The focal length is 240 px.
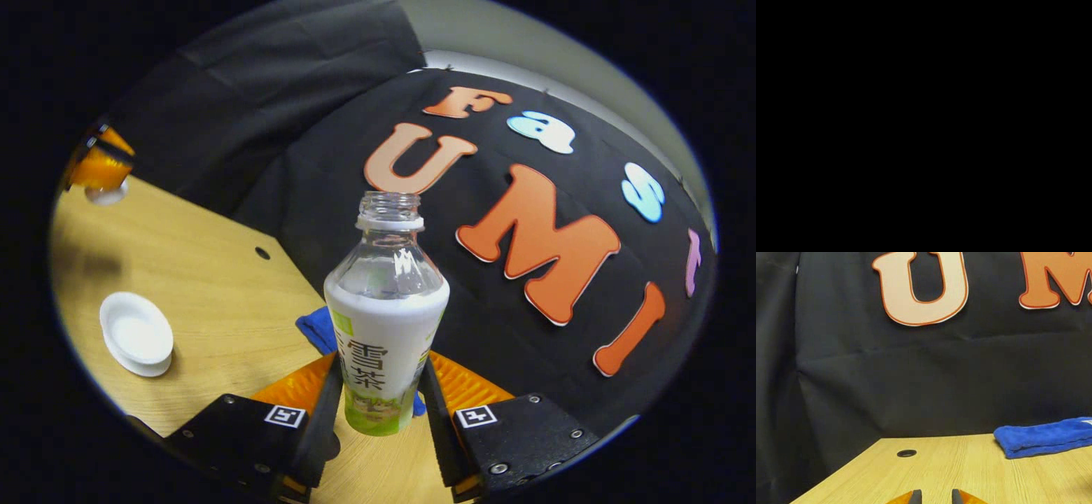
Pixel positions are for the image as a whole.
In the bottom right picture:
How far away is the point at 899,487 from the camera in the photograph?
18.81 inches

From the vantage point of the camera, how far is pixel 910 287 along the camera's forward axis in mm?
711

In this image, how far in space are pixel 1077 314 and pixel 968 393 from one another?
0.434m

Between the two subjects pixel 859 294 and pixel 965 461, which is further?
pixel 859 294

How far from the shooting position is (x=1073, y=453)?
49.0 centimetres

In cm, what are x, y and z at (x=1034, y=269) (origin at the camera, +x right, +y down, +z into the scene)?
(31.6, -36.7, 57.6)

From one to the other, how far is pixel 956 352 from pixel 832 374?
1.429 ft

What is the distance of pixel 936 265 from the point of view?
67.5 cm

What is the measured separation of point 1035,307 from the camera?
602 millimetres

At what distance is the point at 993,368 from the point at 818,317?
63.0 centimetres

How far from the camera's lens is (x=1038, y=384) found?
64.4 centimetres

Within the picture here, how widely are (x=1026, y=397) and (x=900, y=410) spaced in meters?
0.413

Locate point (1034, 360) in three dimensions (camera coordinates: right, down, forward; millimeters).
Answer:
(318, -60, 635)

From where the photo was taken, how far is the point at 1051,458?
499 millimetres

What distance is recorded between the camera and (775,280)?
638mm

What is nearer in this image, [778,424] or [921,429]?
[778,424]

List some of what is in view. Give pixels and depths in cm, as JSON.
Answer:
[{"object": "folded blue towel", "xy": [1059, 435], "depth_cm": 55.0}]

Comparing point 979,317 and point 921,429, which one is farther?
point 921,429
